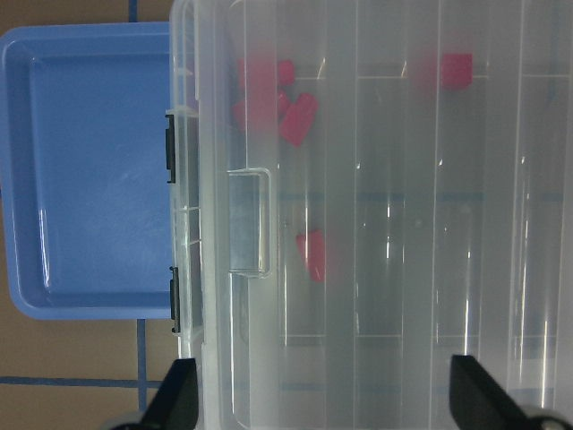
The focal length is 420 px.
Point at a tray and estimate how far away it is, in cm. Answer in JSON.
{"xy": [90, 180], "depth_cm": 49.3}
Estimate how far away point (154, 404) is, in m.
0.12
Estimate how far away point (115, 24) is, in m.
0.45
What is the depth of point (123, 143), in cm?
48.8
